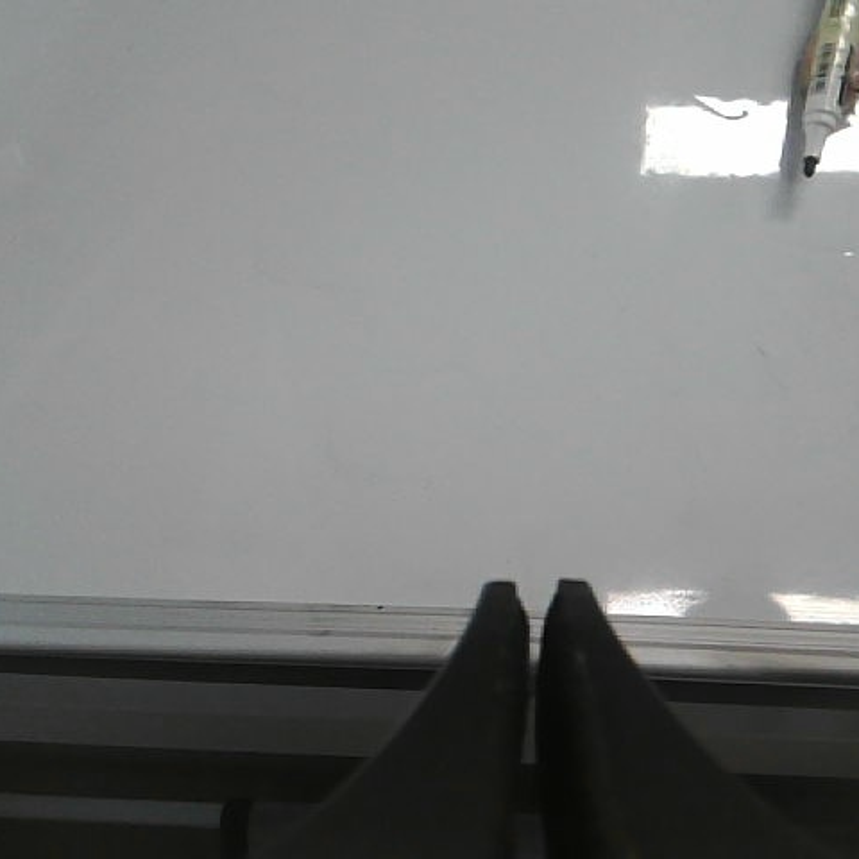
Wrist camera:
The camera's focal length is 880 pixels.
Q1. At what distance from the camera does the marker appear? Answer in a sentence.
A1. Along the camera's viewing axis, the marker is 14.1 inches out.

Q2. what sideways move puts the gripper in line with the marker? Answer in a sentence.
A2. The horizontal offset in the image from the tool tip to the marker is 5.0 inches right.

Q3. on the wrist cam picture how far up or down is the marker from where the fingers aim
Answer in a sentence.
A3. In end-effector coordinates, the vertical delta from the gripper's pointing axis to the marker is 2.9 inches up.

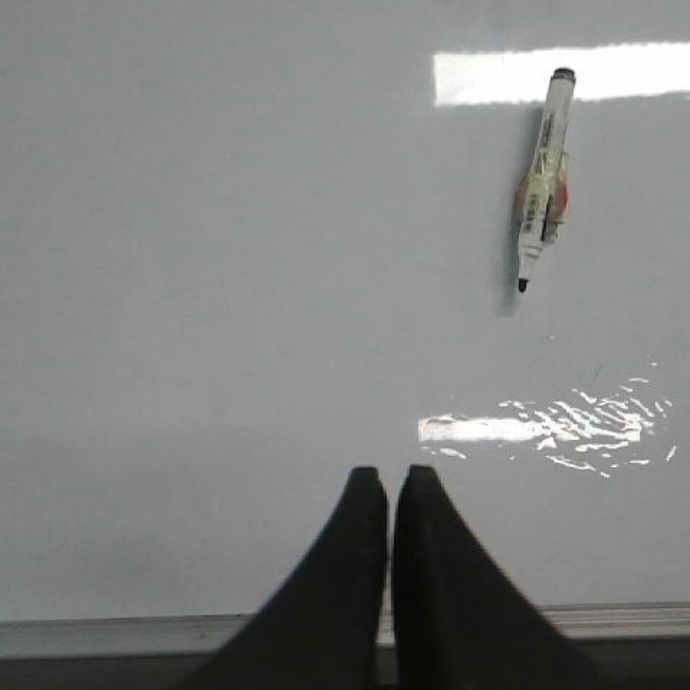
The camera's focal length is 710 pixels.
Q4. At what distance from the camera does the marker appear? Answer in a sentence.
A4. Along the camera's viewing axis, the marker is 15.8 inches out.

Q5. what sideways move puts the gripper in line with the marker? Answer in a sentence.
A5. The horizontal offset in the image from the tool tip to the marker is 3.5 inches right.

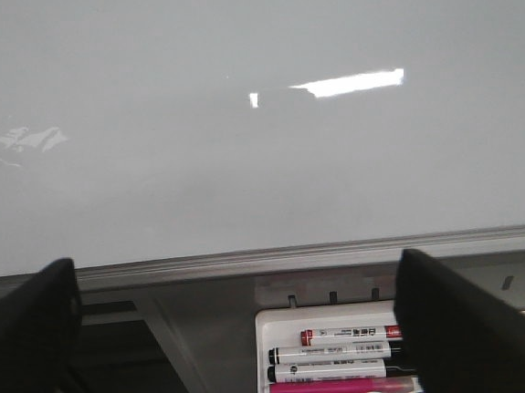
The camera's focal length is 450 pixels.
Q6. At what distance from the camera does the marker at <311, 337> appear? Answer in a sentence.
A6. Along the camera's viewing axis, the marker at <311, 337> is 17.0 inches out.

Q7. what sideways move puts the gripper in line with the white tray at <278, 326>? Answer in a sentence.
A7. The horizontal offset in the image from the tool tip to the white tray is 1.7 inches right.

